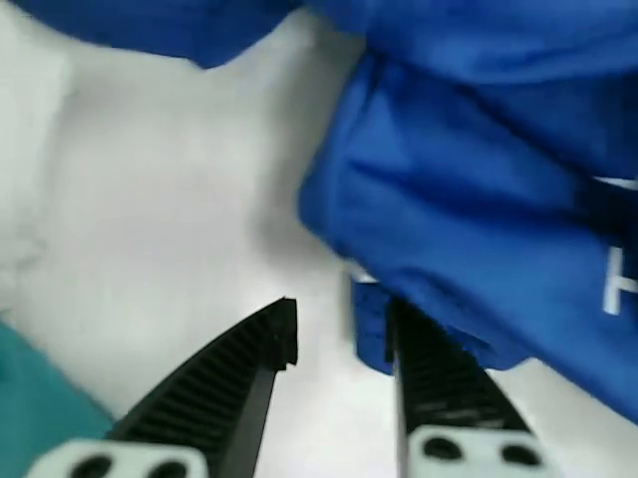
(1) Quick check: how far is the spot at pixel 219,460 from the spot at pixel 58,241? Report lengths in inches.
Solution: 4.4 in
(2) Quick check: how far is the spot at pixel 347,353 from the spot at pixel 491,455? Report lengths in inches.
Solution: 3.4 in
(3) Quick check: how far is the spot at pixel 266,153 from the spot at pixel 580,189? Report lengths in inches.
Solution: 3.8 in
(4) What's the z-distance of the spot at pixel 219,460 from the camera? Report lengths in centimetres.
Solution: 7.5 cm
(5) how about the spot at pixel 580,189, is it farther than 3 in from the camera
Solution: yes
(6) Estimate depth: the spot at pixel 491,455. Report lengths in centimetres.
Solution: 7.2 cm
